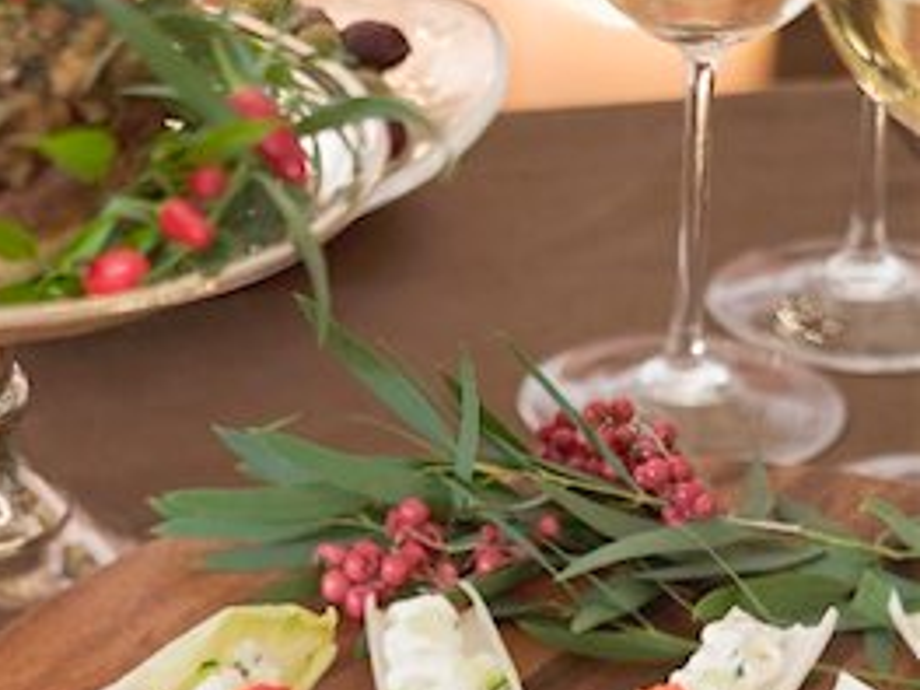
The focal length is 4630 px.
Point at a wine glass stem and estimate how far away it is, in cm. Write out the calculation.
Position in the image: (694, 211)
Edges: (687, 359), (701, 54)
Size in the image = √((701 − 687)² + (359 − 54)²) = 305 px
True size ≈ 7.8 cm
Distance = focal length × true size ÷ size in the image = 4630 × 7.8 ÷ 305 = 118.4 cm
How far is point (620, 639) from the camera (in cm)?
102.2
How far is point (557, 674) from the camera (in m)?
1.021
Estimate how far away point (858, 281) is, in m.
1.251
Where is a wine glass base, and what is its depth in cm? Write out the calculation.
Position in the image: (701, 397)
Edges: (529, 376), (844, 418)
Size in the image = √((844 − 529)² + (418 − 376)²) = 318 px
True size ≈ 8.1 cm
Distance = focal length × true size ÷ size in the image = 4630 × 8.1 ÷ 318 = 117.9 cm
